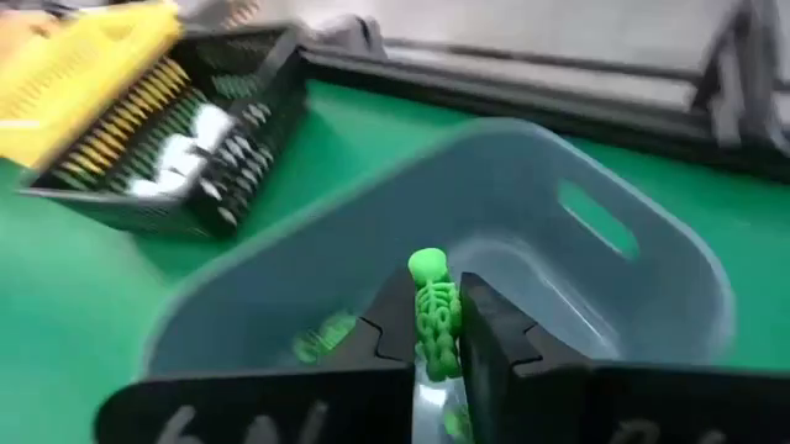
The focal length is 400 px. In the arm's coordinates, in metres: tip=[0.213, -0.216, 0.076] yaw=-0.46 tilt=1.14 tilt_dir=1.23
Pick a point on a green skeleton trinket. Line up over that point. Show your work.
Green skeleton trinket: pixel (432, 310)
Going straight down, the gripper lands at: (436, 289)
Gap right in the picture ~ 0.000 m
Gap up in the picture ~ -0.014 m
Picture right, in the arm's axes = (cos(yaw), sin(yaw)) = (cos(-0.46), sin(-0.46)) = (0.896, -0.444)
Picture up, in the arm's axes = (-sin(yaw), cos(yaw)) = (0.444, 0.896)
Move = gap right * picture right + gap up * picture up = 0.000 * (0.896, -0.444) + (-0.014) * (0.444, 0.896) = (-0.006, -0.013) m
Goal = tip + move = (0.213, -0.216) + (-0.006, -0.013) = (0.207, -0.229) m
Length of the move = sqrt((-0.006)**2 + (-0.013)**2) = 0.014 m
Lined up already (within 0.02 m)? 0.014 < 0.02, so yes
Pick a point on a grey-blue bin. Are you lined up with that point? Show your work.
Grey-blue bin: pixel (642, 264)
Going straight down, the gripper lands at: (436, 289)
Gap right in the picture ~ 0.059 m
Gap up in the picture ~ 0.009 m
Picture right, in the arm's axes = (cos(yaw), sin(yaw)) = (cos(-0.46), sin(-0.46)) = (0.896, -0.444)
Picture up, in the arm's axes = (-sin(yaw), cos(yaw)) = (0.444, 0.896)
Move = gap right * picture right + gap up * picture up = 0.059 * (0.896, -0.444) + 0.009 * (0.444, 0.896) = (0.057, -0.018) m
Goal = tip + move = (0.213, -0.216) + (0.057, -0.018) = (0.270, -0.234) m
Length of the move = sqrt(0.057**2 + (-0.018)**2) = 0.060 m
Lined up (within 0.02 m)? 0.060 >= 0.02, so no
